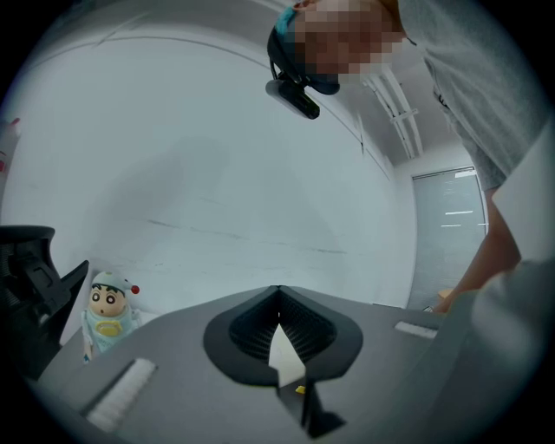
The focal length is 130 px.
camera-to-point at 297,203 distance (cm):
60
closer to viewer the point at 259,175 vs the point at 371,205:
point at 259,175
the point at 231,115 camera distance (cm):
44
nearest pick (the point at 270,121, the point at 358,260):
point at 270,121
the point at 336,290 depth estimate (cm):
77
